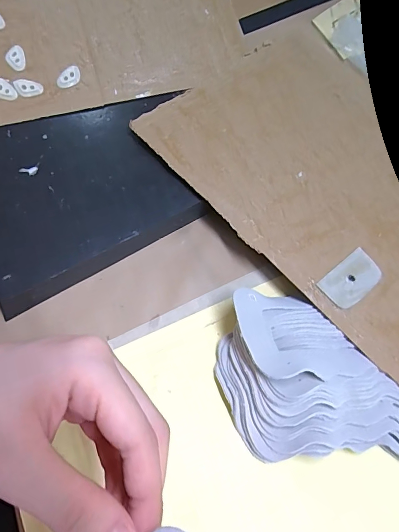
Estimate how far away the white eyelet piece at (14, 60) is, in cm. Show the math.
Endpoints: (16, 45), (16, 71)
True span ~ 2.4 cm
Span in pixels = 71 - 45 = 26 px
Focal length ~ 370 px
Depth = focal length * true span / span in pixels = 370 * 2.4 / 26 = 34.2 cm
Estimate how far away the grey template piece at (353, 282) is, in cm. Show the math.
Endpoints: (329, 300), (373, 261)
True span ~ 4.5 cm
Span in pixels = sqrt((373 - 329)**2 + (300 - 261)**2) = 59 px
Depth = focal length * true span / span in pixels = 370 * 4.5 / 59 = 28.2 cm
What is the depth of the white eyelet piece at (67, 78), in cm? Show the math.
Endpoints: (57, 80), (80, 79)
True span ~ 2.2 cm
Span in pixels = sqrt((80 - 57)**2 + (80 - 79)**2) = 23 px
Depth = focal length * true span / span in pixels = 370 * 2.2 / 23 = 35.4 cm
